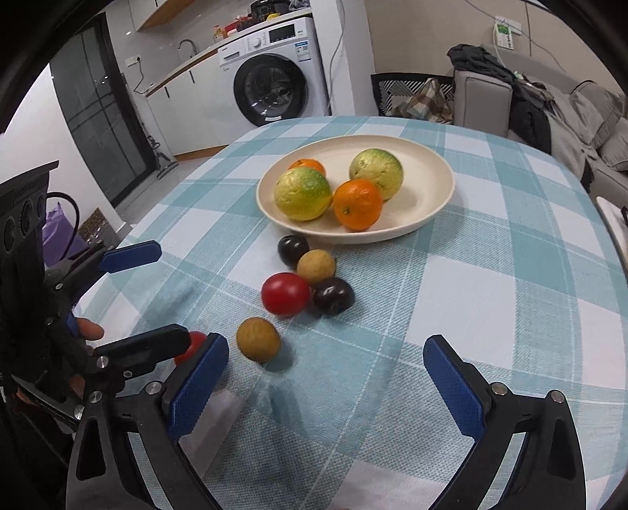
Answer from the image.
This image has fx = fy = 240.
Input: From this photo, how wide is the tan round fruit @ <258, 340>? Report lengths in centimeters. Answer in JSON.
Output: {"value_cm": 2.9}
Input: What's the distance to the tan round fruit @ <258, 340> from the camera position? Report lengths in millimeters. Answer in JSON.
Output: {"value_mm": 138}
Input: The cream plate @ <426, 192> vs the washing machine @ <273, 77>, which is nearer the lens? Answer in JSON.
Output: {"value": "cream plate"}
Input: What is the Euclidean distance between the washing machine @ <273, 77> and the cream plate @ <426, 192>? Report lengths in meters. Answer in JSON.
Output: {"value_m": 1.605}
